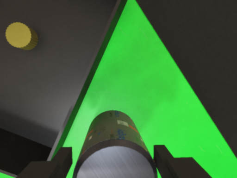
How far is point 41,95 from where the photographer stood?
21.8 centimetres

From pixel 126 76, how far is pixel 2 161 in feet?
0.60

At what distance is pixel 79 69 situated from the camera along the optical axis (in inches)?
8.58

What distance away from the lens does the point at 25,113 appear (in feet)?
0.72

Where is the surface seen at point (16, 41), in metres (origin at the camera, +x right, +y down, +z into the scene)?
(-0.131, -0.061, 0.191)

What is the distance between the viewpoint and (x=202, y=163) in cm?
24.9

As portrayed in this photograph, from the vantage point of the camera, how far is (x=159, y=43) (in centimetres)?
22.5

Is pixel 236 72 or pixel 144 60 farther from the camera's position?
pixel 236 72

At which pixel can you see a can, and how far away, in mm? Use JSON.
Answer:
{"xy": [114, 150], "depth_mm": 122}

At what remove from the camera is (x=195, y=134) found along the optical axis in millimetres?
243

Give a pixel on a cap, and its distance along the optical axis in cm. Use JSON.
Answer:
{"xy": [21, 36], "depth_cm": 19.1}

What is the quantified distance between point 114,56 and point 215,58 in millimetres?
881

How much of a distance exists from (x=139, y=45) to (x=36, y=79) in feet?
0.52

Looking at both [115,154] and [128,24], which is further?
[128,24]

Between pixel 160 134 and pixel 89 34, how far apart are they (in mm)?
188

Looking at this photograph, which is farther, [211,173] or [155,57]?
[211,173]

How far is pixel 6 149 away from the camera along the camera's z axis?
0.18 meters

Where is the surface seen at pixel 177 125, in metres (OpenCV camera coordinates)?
(0.094, 0.058, 0.240)

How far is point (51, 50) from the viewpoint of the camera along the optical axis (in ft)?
0.70
